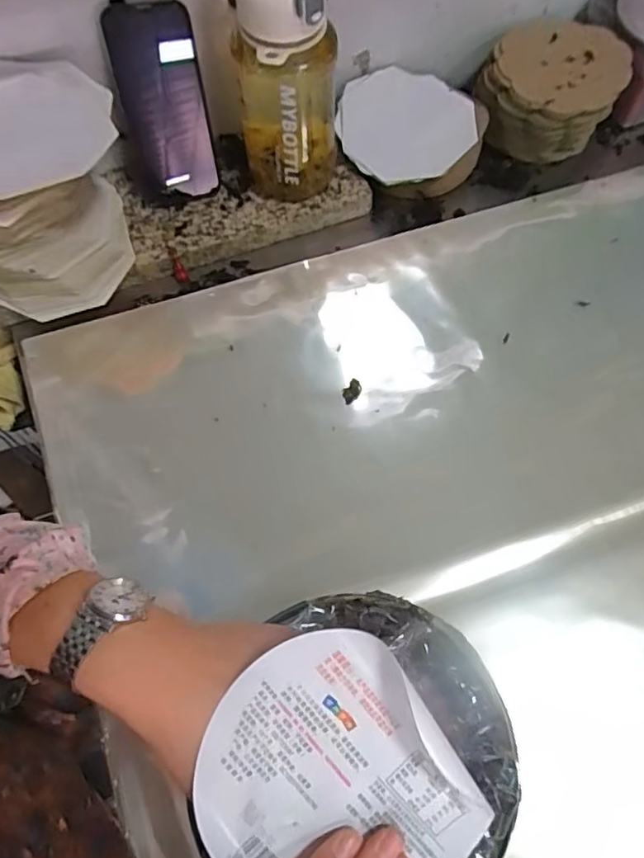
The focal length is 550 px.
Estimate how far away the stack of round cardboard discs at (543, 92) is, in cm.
59.9
